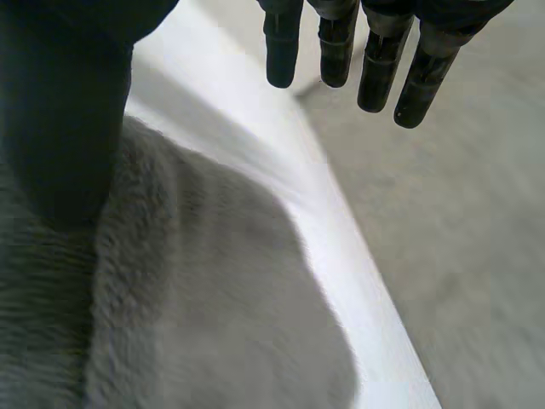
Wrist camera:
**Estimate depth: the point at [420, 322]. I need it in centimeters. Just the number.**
60.4

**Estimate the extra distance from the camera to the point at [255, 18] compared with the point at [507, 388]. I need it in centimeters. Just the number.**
19.6

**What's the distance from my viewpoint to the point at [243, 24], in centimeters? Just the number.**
70.3

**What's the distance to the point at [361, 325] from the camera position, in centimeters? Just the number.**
44.8

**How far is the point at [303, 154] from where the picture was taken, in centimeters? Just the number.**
67.4

